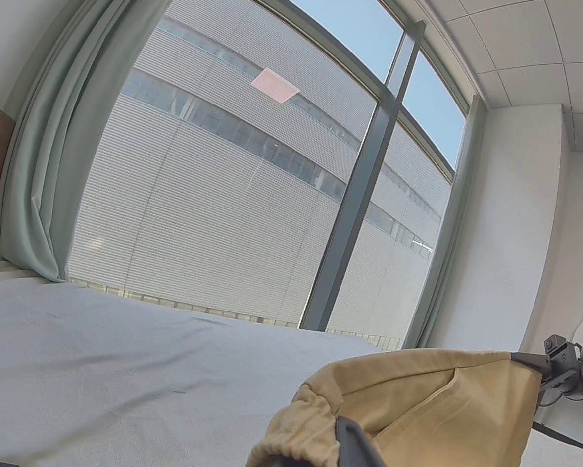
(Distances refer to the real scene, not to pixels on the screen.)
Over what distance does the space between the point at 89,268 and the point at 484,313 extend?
241.1 centimetres

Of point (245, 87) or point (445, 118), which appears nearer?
point (245, 87)

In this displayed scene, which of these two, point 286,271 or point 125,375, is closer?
point 125,375

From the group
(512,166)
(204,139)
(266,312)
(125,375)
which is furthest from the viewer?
(512,166)

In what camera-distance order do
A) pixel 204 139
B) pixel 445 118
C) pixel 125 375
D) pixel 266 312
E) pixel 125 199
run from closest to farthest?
pixel 125 375 < pixel 125 199 < pixel 204 139 < pixel 266 312 < pixel 445 118

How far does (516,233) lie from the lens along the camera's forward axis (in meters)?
1.54

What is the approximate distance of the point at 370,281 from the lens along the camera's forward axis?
5.344 ft

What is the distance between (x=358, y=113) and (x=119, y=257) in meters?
1.55

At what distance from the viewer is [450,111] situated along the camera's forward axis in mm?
2110

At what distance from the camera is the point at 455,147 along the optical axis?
2.16 m

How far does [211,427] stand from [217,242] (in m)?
0.91

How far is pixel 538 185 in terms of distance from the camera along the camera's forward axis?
150.4 centimetres

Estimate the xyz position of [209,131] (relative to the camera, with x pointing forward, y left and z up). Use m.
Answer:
(1.147, 0.373, 0.470)

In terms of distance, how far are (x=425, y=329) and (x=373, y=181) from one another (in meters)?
1.23

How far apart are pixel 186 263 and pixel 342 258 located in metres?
0.81

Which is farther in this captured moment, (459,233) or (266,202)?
(459,233)

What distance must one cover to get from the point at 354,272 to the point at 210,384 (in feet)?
3.96

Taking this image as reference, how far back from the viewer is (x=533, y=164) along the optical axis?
5.188 feet

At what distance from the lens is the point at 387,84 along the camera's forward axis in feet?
5.48

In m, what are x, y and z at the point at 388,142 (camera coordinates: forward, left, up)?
(1.546, -0.597, 0.594)

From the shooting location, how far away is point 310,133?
1422mm

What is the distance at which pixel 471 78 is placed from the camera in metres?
1.89

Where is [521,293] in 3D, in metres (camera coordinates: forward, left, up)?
(1.377, -1.667, -0.358)
